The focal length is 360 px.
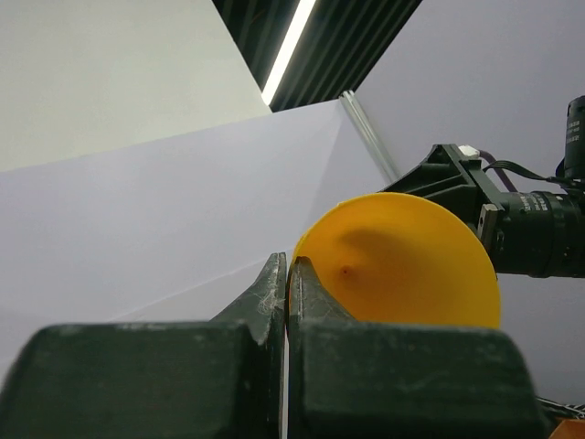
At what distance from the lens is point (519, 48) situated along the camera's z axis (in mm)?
668

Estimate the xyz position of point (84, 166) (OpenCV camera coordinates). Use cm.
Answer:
(-43.6, -11.3, 74.0)

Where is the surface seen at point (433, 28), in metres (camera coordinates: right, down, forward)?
(0.315, -0.431, 0.794)

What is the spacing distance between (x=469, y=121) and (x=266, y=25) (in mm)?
1773

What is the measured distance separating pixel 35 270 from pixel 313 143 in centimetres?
67.9

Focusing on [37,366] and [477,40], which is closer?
[37,366]

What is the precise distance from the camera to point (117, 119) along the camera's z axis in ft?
2.868

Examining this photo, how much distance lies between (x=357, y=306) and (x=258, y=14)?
2.263m

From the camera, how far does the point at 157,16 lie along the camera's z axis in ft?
3.452

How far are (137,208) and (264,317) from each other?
2.419 ft

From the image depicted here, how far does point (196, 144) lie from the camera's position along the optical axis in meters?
0.845

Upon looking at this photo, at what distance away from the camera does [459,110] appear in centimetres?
79.4

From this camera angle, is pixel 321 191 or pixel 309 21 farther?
pixel 309 21

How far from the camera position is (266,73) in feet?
8.450

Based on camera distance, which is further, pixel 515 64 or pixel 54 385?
pixel 515 64

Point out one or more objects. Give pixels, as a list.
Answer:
- glass [401,265]

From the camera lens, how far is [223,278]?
0.747 metres

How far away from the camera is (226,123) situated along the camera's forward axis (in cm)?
98.4
